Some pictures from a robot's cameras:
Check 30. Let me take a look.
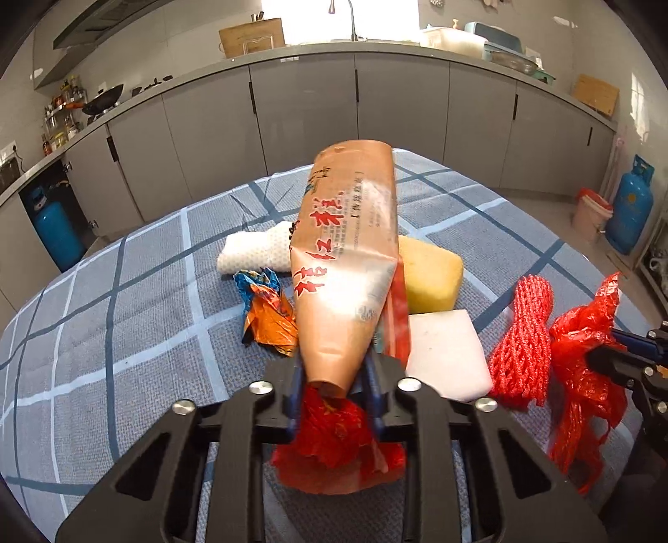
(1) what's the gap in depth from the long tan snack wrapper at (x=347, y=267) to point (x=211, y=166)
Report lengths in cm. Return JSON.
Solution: {"answer_cm": 94.1}
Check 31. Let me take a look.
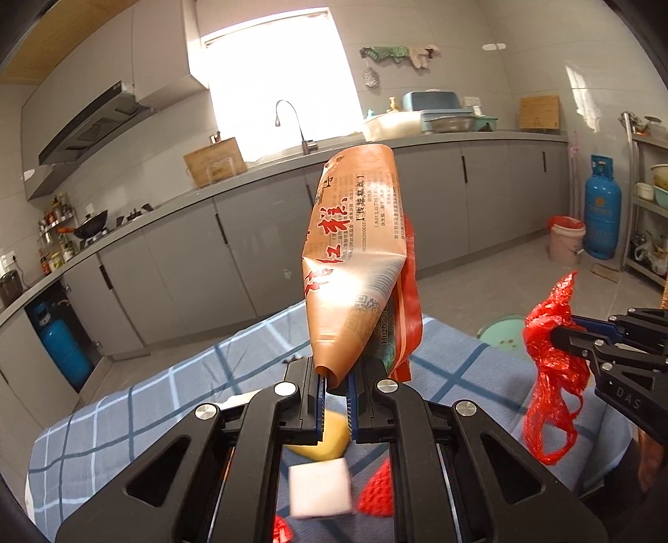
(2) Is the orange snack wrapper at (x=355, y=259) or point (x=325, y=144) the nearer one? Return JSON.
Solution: {"answer": "orange snack wrapper at (x=355, y=259)"}
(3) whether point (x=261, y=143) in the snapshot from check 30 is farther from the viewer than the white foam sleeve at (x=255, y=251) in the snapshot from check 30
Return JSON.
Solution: {"answer": true}
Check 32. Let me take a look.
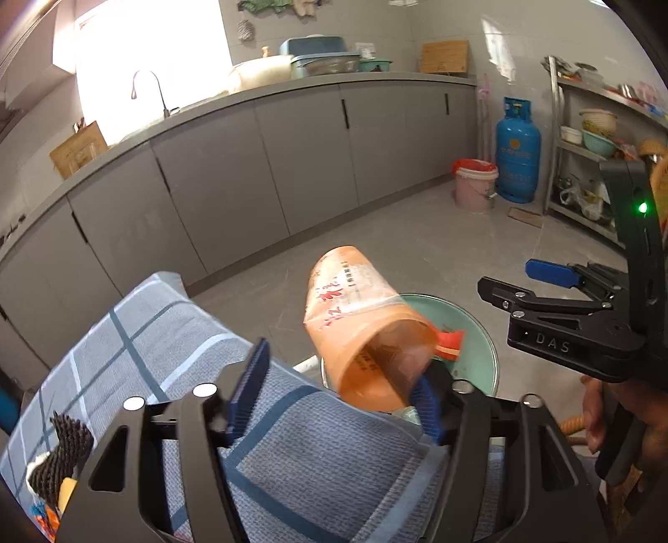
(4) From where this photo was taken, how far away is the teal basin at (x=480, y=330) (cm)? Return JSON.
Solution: {"answer_cm": 28.9}
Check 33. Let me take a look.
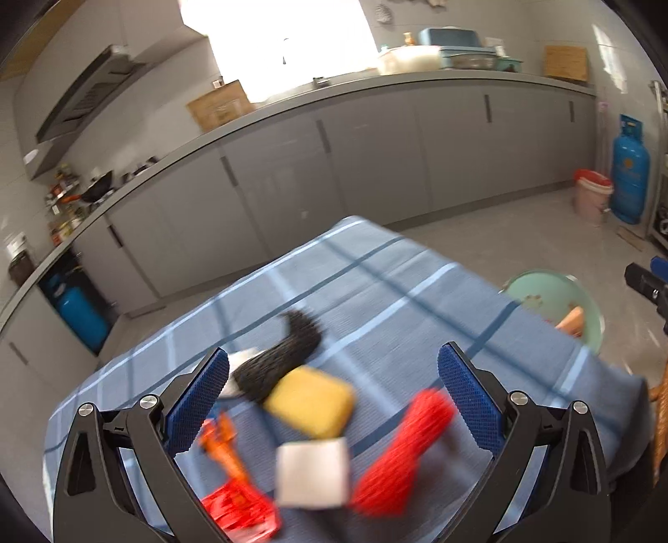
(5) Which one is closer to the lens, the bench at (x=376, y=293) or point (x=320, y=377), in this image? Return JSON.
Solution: {"answer": "point (x=320, y=377)"}
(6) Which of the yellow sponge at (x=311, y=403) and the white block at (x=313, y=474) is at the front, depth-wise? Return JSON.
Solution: {"answer": "white block"}
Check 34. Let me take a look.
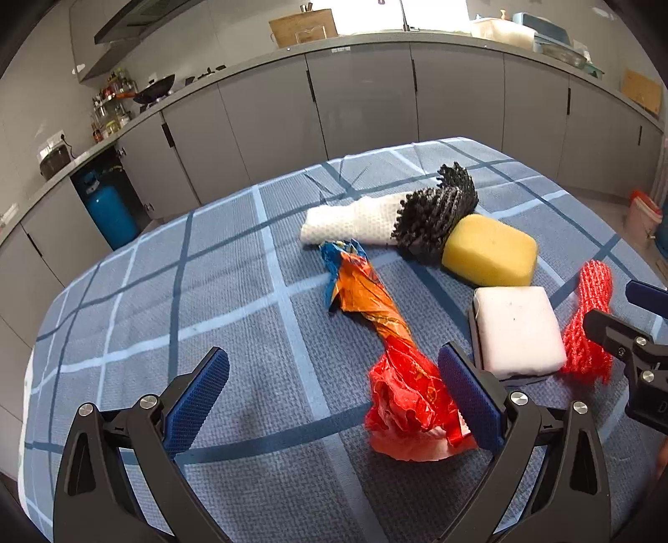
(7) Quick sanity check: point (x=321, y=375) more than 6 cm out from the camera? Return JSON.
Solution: {"answer": true}
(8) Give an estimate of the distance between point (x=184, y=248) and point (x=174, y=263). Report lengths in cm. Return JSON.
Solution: {"answer_cm": 2.6}
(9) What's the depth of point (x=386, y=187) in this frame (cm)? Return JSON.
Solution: {"answer_cm": 27.8}
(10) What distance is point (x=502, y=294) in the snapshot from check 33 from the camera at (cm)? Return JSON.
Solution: {"answer_cm": 25.2}
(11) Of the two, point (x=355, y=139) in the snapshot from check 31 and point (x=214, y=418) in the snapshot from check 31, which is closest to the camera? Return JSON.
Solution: {"answer": "point (x=214, y=418) in the snapshot from check 31"}
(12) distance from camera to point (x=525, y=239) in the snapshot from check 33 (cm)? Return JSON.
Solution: {"answer_cm": 96.4}
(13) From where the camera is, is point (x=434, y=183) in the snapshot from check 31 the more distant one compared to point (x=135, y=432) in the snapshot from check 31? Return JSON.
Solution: {"answer": true}
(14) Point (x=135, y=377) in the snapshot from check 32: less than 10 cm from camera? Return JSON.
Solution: {"answer": false}
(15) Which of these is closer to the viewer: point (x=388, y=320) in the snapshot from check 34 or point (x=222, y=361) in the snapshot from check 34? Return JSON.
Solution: {"answer": "point (x=222, y=361) in the snapshot from check 34"}
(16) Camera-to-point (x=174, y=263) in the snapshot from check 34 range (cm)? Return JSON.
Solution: {"answer_cm": 25.8}
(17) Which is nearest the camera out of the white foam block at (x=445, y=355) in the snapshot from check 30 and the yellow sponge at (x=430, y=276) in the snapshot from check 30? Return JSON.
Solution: {"answer": "white foam block"}
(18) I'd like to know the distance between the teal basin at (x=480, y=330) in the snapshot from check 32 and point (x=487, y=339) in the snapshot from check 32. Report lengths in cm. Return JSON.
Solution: {"answer_cm": 1.6}
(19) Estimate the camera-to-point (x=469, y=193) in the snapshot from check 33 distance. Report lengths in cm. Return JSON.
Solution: {"answer_cm": 116.7}
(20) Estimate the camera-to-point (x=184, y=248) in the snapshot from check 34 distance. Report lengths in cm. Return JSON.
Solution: {"answer_cm": 27.5}
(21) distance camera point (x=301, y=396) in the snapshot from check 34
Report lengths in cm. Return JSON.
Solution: {"answer_cm": 13.7}
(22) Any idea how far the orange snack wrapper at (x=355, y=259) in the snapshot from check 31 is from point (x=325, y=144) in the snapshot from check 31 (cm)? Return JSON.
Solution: {"answer_cm": 163.4}
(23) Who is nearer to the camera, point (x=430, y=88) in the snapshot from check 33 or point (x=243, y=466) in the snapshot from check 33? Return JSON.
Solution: {"answer": "point (x=243, y=466) in the snapshot from check 33"}
